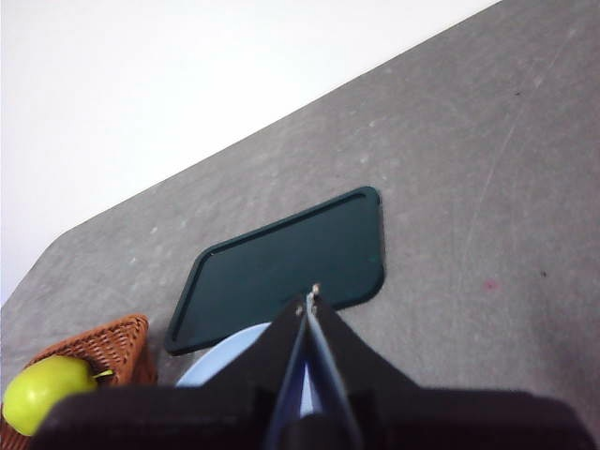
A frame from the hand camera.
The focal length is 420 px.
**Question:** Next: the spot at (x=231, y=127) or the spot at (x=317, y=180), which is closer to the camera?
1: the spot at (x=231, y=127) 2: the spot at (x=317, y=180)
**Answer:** 2: the spot at (x=317, y=180)

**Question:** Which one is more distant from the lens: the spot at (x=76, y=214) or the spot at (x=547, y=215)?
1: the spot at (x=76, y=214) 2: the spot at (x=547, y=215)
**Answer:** 1: the spot at (x=76, y=214)

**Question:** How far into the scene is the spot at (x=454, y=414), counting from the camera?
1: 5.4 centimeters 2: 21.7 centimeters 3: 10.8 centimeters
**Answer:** 1: 5.4 centimeters

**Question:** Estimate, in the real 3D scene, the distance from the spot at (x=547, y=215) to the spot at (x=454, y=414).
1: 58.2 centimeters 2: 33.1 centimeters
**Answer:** 2: 33.1 centimeters

